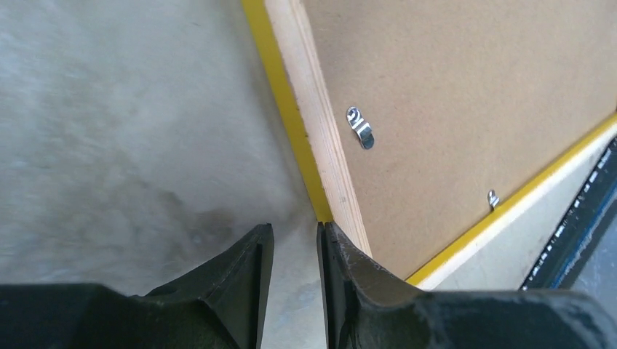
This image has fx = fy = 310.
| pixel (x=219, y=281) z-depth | 79 millimeters. |
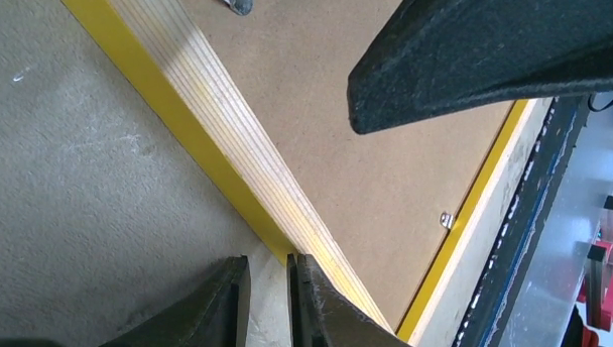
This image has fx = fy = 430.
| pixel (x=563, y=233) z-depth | 584 millimeters. |
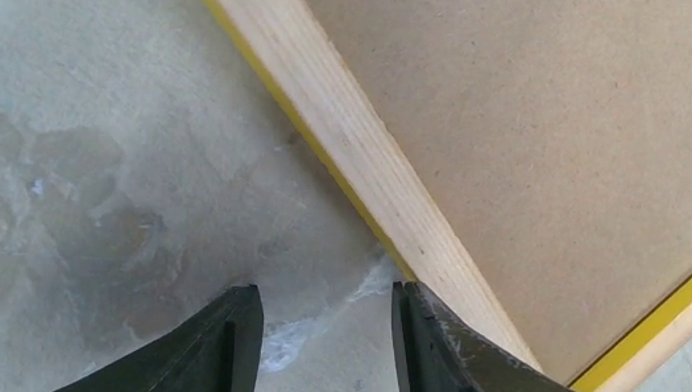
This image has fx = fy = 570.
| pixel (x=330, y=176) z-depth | 148 millimeters. |
